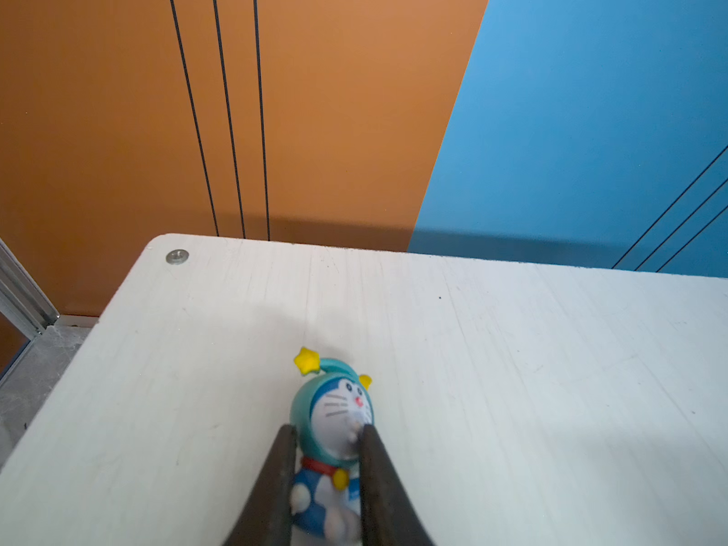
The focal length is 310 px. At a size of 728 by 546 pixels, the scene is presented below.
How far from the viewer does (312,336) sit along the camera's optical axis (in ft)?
0.473

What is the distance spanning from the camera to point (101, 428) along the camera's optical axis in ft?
0.331

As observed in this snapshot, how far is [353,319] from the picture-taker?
15.5 centimetres

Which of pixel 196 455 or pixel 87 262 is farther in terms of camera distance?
pixel 87 262

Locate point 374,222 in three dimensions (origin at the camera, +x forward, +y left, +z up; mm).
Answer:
(424, -11, 65)

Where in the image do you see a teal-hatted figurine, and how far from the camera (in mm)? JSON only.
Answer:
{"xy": [329, 401], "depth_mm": 87}

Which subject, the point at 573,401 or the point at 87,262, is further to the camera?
the point at 87,262

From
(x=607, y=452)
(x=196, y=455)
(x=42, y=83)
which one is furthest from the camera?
(x=42, y=83)

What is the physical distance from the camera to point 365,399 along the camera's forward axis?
9.3cm

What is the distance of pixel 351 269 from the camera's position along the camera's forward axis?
17.9 cm

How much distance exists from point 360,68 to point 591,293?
25.9 centimetres

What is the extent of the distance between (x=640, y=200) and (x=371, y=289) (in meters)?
0.445

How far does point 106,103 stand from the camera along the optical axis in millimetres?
288

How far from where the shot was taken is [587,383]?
154 mm

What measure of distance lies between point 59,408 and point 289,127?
30.0cm

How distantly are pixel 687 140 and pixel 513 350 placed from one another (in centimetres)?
39.8

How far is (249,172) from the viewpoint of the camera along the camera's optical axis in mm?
357

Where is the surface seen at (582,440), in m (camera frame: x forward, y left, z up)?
(0.135, -0.086, -0.063)
